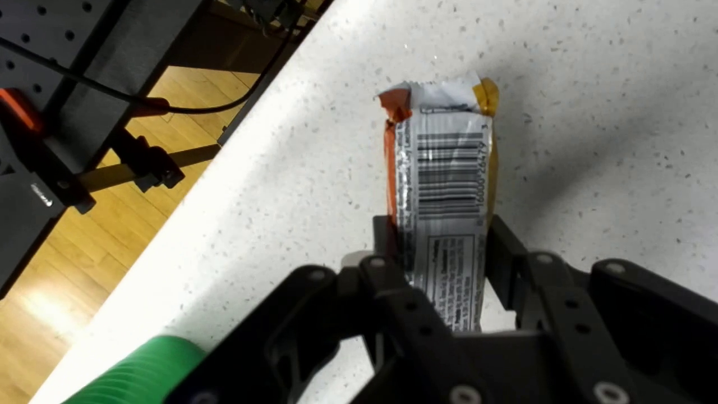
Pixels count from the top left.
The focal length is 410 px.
<question>Who is nearer to the camera, the surface at (670,293) or the snack bar at (449,168)?</question>
<answer>The surface at (670,293)</answer>
<question>which one closer to camera, the surface at (506,380) or the surface at (77,183)?</question>
<answer>The surface at (506,380)</answer>
<question>Nearer to camera: the surface at (419,115), or the surface at (512,143)?</question>
<answer>The surface at (419,115)</answer>
<question>As seen in the photo, which lies farther from the camera: the surface at (571,166) or the surface at (47,382)?</question>
<answer>The surface at (47,382)</answer>
